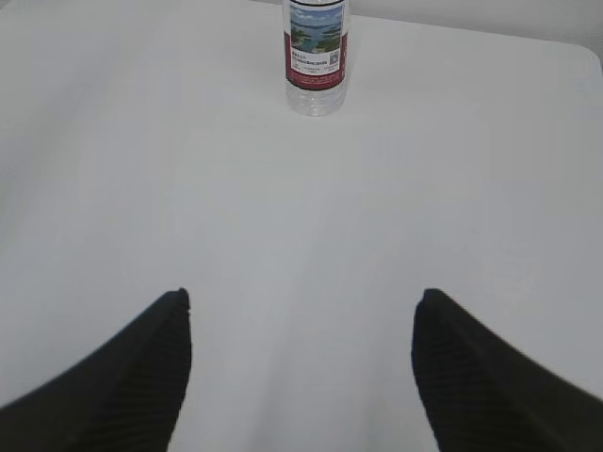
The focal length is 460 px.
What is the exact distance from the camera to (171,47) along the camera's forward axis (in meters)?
0.575

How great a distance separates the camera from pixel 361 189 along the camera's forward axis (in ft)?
1.414

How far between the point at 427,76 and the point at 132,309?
0.402m

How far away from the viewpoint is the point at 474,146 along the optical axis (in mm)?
466

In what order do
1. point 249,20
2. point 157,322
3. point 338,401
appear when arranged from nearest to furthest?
point 157,322
point 338,401
point 249,20

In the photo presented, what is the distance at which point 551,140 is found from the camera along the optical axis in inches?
18.52

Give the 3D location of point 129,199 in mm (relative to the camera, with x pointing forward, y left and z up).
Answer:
(424, 159, 9)

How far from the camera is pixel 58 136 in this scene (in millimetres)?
477

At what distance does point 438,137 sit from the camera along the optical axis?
1.559 ft

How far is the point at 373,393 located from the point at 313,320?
0.066 metres

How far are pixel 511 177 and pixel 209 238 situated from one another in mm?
285

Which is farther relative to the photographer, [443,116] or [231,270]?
[443,116]

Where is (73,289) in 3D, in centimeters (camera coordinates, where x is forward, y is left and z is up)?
(36.8, 18.2, -6.4)

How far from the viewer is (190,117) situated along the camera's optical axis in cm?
49.5

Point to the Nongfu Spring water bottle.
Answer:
(316, 56)

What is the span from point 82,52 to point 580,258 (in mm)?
578

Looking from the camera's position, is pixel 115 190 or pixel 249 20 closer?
pixel 115 190

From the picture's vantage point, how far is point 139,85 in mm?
528
